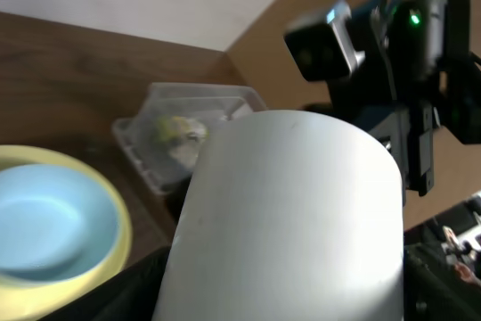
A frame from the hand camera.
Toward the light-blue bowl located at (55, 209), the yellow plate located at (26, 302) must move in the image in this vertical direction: up.
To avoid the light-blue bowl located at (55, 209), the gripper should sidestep right.
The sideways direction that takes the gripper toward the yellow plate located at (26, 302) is left.
